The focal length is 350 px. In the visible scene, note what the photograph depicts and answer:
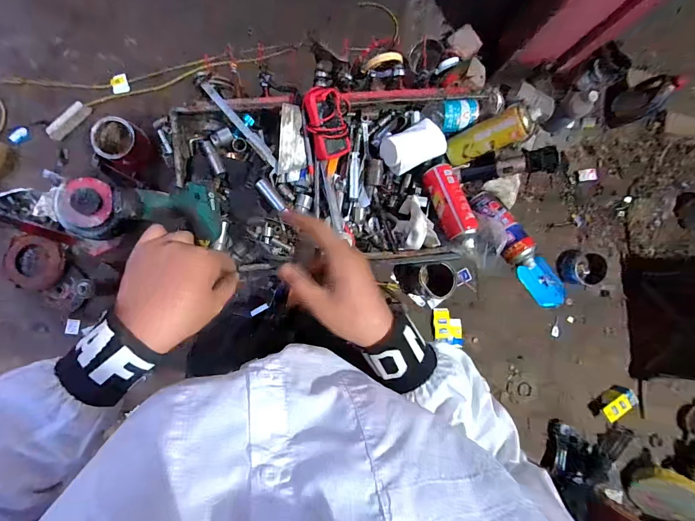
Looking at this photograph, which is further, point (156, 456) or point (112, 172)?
point (112, 172)

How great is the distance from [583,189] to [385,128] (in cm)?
125.6

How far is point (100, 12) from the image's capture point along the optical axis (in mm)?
1509

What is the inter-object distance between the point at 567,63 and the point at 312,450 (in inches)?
66.30

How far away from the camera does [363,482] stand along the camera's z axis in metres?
0.221

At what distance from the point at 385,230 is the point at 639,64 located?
153.7 cm

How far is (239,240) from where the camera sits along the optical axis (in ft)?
2.447

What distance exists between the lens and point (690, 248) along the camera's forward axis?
5.308 feet

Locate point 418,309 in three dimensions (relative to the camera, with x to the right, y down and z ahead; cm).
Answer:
(30.0, 21.0, 149.5)

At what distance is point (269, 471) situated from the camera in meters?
0.226

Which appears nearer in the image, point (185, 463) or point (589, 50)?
point (185, 463)

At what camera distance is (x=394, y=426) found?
10.09 inches

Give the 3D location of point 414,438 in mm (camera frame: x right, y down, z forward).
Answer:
(48, 129, 252)

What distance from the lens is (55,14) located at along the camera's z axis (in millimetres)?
1558

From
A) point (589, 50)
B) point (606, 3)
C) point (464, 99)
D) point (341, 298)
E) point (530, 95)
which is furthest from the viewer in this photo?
point (530, 95)

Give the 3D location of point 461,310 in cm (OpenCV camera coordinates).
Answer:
(54.7, 24.3, 170.3)

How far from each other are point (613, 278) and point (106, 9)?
256.8cm

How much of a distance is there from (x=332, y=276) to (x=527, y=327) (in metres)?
1.604

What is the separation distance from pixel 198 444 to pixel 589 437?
1932 millimetres

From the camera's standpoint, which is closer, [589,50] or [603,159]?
[589,50]

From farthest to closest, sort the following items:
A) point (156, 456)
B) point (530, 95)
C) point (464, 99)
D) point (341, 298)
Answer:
point (530, 95)
point (464, 99)
point (341, 298)
point (156, 456)

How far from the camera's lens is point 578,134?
64.68 inches

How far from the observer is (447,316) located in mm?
1480
